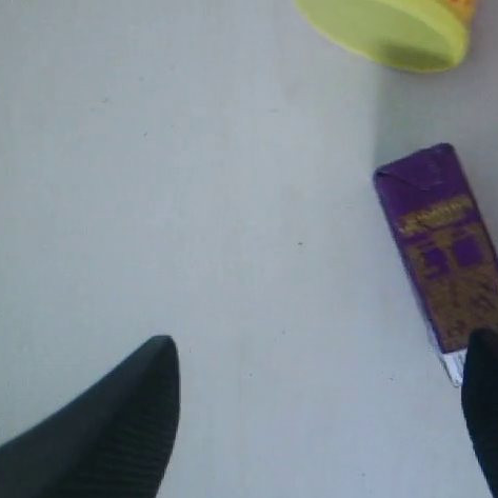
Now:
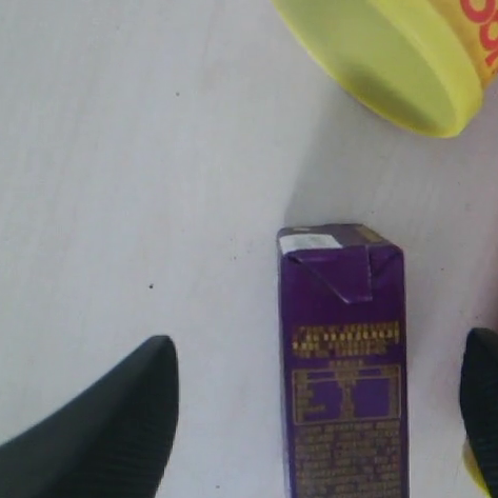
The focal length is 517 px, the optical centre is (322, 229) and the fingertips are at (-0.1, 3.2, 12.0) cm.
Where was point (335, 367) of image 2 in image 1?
[433, 237]
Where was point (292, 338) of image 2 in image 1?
[397, 226]
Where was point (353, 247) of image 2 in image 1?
[417, 153]
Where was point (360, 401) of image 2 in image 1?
[459, 256]
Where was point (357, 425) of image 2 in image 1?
[463, 274]
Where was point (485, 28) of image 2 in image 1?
out of view
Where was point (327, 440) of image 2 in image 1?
[447, 290]
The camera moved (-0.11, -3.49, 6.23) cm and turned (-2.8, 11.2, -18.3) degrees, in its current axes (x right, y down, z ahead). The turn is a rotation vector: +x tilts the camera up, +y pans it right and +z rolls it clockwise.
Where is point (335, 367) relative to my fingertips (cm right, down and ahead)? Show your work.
Match in image 1: (433, 237)
Lens distortion: small
Without the rotation = (433, 237) rotated by (2.8, -11.2, 18.3) degrees = (328, 230)
Disparity in y = 230 - 367 = -137 px
Pixels from centre = 230 - 229 = 1 px
Depth = (focal length * move down - pixels from centre * move ahead) / disparity = (517 * (-3.49) - 1 * 6.23) / (-137) = (-1804.33 - 6.23) / (-137) = -1810.56 / (-137) = 13.2 cm
Right of the camera = (x - centre x) * depth / focal length = (335 - 322) * 13.2 / 517 = 0.3 cm
Down from the camera = (y - centre y) * depth / focal length = (367 - 229) * 13.2 / 517 = 3.5 cm
From the fingertips = (right, down, depth) - fingertips = (0.3, 3.5, 13.2) - (-0.1, 3.2, 12.0) = (0.4, 0.3, 1.2) cm
Between the fingers? maybe
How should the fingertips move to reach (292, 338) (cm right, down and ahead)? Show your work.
Match in image 1: (397, 226)
Lens distortion: small
Without the rotation = (397, 226) rotated by (2.8, -11.2, 18.3) degrees = (298, 209)
Disparity in y = 209 - 338 = -129 px
Pixels from centre = 209 - 229 = -20 px
Depth = (focal length * move down - pixels from centre * move ahead) / disparity = (517 * (-3.49) - (-20) * 6.23) / (-129) = (-1804.33 - (-124.6)) / (-129) = -1679.73 / (-129) = 13.0 cm
Right of the camera = (x - centre x) * depth / focal length = (292 - 322) * 13.0 / 517 = -0.8 cm
Down from the camera = (y - centre y) * depth / focal length = (338 - 229) * 13.0 / 517 = 2.7 cm
From the fingertips = (right, down, depth) - fingertips = (-0.8, 2.7, 13.0) - (-0.1, 3.2, 12.0) = (-0.7, -0.5, 1.0) cm
Between the fingers? maybe
